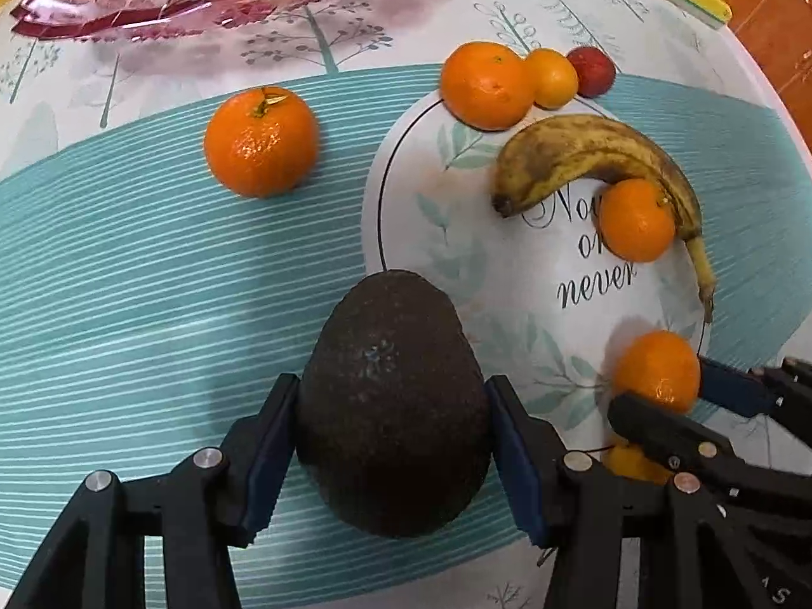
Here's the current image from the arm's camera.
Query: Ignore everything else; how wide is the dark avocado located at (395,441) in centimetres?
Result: 5.0cm
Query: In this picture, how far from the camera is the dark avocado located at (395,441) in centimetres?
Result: 8.5cm
